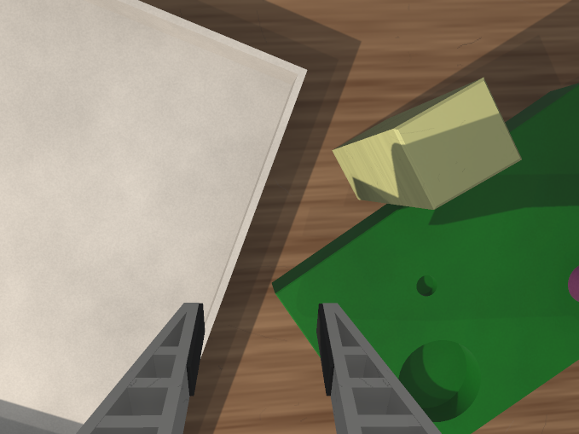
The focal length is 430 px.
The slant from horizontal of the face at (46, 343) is 0 degrees.
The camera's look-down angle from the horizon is 82 degrees.
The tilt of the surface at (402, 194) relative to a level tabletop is 90 degrees.
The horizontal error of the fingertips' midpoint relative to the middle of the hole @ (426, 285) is 0.07 m.
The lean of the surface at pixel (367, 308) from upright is 90 degrees.
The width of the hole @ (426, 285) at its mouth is 0.01 m.
